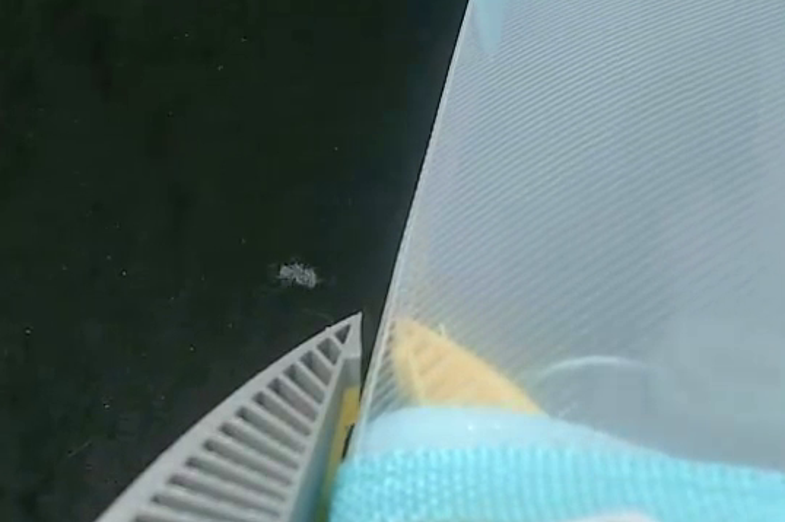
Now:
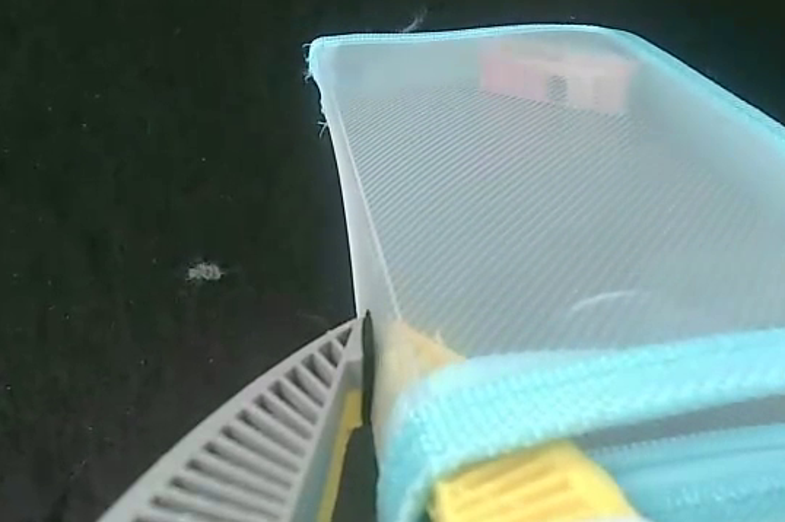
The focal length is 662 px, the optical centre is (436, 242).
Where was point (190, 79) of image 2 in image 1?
[351, 56]
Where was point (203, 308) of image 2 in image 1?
[279, 313]
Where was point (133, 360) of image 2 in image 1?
[182, 346]
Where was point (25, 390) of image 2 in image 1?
[48, 339]
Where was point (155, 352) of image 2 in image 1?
[209, 344]
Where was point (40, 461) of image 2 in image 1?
[37, 424]
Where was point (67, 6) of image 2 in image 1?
out of view
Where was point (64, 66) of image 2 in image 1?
out of view
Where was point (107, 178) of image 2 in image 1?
[221, 134]
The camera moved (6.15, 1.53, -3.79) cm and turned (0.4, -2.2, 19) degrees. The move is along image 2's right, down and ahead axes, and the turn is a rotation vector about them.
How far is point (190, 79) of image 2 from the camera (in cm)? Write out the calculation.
In image 1: (351, 56)
Lens distortion: small
With the camera's turn undone = (351, 56) rotated by (-0.4, 2.2, -19) degrees = (322, 95)
Shift in x = 322 - 190 = 132 px
Pixels from centre = 322 - 436 = -114 px
Depth = (focal length * move right - pixels from centre * move ahead) / shift = (662 * 6.15 - (-114) * (-3.79)) / 132 = (4071.3 - 432.06) / 132 = 3639.24 / 132 = 27.6 cm
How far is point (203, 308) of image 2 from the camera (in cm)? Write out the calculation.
In image 1: (279, 313)
Lens distortion: small
With the camera's turn undone = (279, 313) rotated by (-0.4, 2.2, -19) degrees = (337, 360)
Shift in x = 337 - 203 = 134 px
Pixels from centre = 337 - 436 = -99 px
Depth = (focal length * move right - pixels from centre * move ahead) / shift = (662 * 6.15 - (-99) * (-3.79)) / 134 = (4071.3 - 375.21) / 134 = 3696.09 / 134 = 27.6 cm
